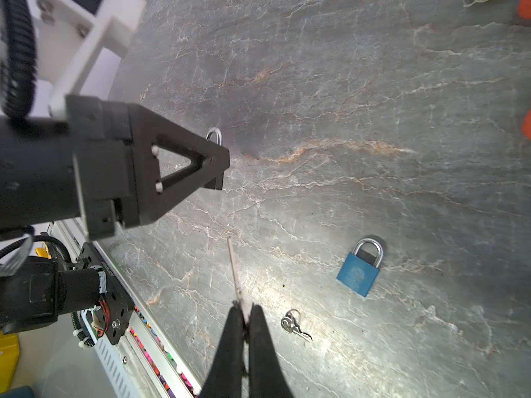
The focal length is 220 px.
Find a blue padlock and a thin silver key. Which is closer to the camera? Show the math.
Blue padlock: at (358, 274), depth ≈ 18.2 cm
Thin silver key: at (289, 325), depth ≈ 21.5 cm
Compare the depths: 18.2 < 21.5
Closer to the camera: blue padlock
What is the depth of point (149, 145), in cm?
13.5
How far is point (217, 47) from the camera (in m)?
0.34
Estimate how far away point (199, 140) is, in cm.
16.5
